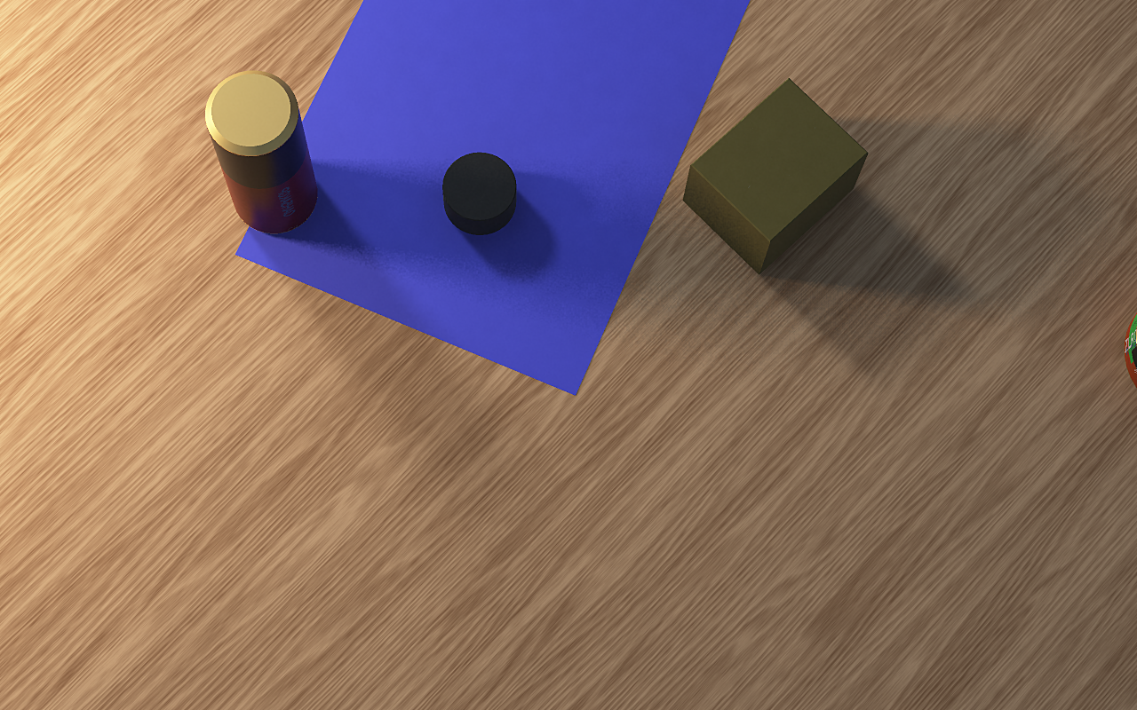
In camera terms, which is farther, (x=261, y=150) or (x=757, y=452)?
(x=757, y=452)

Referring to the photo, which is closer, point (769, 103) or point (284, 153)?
point (284, 153)

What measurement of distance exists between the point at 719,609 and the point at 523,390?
17.9 cm

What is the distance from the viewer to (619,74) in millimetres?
1351

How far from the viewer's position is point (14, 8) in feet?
4.440

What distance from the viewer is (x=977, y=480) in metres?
1.277

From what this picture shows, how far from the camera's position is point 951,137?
4.411ft

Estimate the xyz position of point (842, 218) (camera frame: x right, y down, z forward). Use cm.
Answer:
(17.3, -8.6, 132.6)

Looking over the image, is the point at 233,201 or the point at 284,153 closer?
the point at 284,153

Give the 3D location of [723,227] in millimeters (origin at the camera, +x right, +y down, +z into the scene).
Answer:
(96, -79, 1302)

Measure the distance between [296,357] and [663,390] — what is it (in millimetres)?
227

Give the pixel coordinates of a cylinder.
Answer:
(480,193)

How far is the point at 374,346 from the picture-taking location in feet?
4.240

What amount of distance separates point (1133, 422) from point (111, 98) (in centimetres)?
67.3

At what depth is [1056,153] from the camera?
134.3cm

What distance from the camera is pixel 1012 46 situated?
136.5cm

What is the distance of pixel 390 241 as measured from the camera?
1313 mm

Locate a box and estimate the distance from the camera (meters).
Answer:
[774,176], 1.268 meters

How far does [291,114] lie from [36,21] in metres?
0.256
